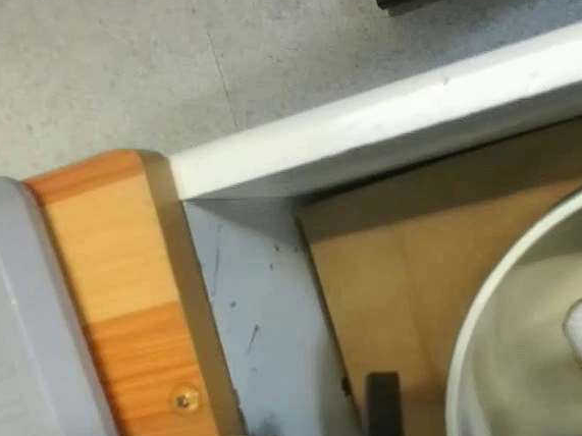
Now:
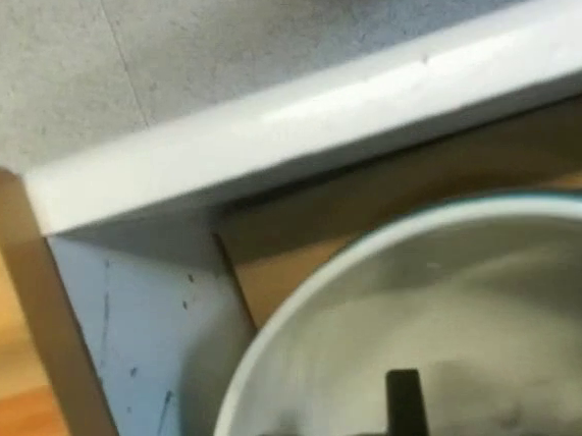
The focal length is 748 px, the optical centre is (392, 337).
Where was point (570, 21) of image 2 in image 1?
[546, 57]
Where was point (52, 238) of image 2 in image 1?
[185, 202]
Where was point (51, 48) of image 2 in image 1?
[163, 76]
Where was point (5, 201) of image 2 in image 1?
[158, 173]
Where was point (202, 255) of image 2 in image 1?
[286, 232]
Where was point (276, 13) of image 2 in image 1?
[362, 48]
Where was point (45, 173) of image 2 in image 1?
[183, 157]
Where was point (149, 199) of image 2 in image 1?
[254, 176]
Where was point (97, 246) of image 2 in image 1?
[213, 213]
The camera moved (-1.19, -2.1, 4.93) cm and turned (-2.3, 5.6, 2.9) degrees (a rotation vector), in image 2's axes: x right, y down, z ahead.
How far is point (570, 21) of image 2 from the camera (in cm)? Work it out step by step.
Match in image 1: (546, 57)
Lens distortion: small
Without the rotation = (546, 57) rotated by (2.3, -5.6, -2.9) degrees = (458, 21)
Parallax in x = 458 - 570 = -112 px
Pixels from centre = 458 - 392 = 66 px
Depth = (focal length * move right - pixels from centre * move ahead) / parallax = (748 * (-1.19) - 66 * 4.93) / (-112) = (-890.12 - 325.38) / (-112) = -1215.5 / (-112) = 10.9 cm
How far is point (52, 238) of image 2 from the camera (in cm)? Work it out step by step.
Match in image 1: (185, 202)
Lens distortion: small
Without the rotation = (185, 202) rotated by (2.3, -5.6, -2.9) degrees = (94, 179)
Parallax in y = 179 - 238 = -59 px
Pixels from centre = 179 - 337 = -158 px
Depth = (focal length * move down - pixels from centre * move ahead) / parallax = (748 * (-2.1) - (-158) * 4.93) / (-59) = (-1570.8 - (-778.94)) / (-59) = -791.86 / (-59) = 13.4 cm
